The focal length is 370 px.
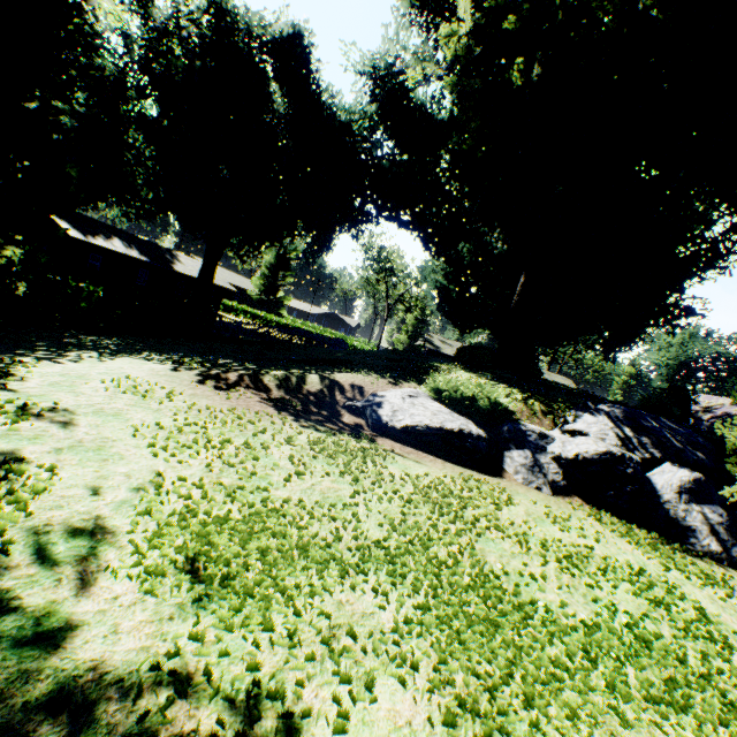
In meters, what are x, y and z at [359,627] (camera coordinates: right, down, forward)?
(-0.08, 2.38, 3.39)

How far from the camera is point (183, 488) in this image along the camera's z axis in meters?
4.68

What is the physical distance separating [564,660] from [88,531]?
4.89m

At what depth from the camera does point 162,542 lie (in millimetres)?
3529

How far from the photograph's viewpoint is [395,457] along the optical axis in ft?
29.1

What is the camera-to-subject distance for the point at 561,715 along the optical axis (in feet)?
10.1

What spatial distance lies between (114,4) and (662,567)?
30.6 meters

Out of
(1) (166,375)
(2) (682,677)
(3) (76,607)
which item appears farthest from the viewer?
(1) (166,375)

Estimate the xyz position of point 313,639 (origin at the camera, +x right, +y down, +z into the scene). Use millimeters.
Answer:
(-458, 2270, 3084)

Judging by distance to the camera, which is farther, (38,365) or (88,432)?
(38,365)

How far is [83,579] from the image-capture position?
294 cm

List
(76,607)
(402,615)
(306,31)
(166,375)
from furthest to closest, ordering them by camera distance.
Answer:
(306,31), (166,375), (402,615), (76,607)

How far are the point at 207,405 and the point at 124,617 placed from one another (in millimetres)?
5591

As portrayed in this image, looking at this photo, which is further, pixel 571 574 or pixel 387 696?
pixel 571 574

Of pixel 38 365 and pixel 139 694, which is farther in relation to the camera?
pixel 38 365

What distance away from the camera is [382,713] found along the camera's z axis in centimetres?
265

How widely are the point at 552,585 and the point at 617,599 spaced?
118 cm

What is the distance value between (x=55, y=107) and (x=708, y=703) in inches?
1112

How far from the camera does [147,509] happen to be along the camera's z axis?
3967 mm

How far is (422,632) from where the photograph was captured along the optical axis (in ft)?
11.6

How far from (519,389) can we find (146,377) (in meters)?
12.7

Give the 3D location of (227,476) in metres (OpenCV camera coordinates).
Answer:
(-2.05, 1.57, 5.36)

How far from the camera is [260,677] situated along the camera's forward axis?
262 cm
